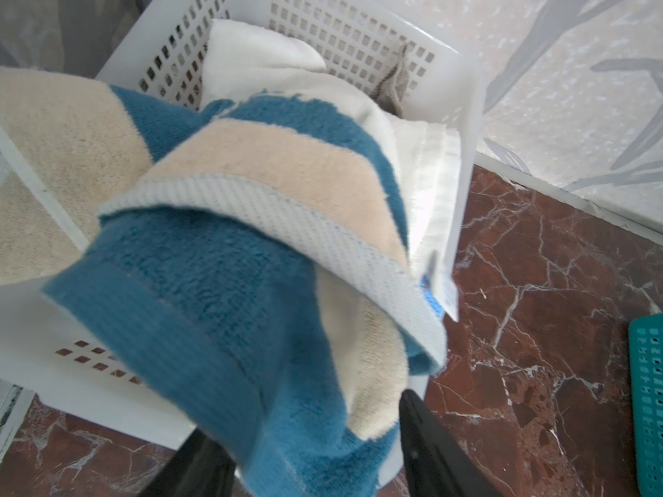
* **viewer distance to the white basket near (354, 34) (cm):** 27
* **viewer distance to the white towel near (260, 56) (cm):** 24
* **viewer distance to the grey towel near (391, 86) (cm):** 26
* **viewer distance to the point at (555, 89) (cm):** 31
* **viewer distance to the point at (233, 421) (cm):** 6
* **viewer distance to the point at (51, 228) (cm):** 14
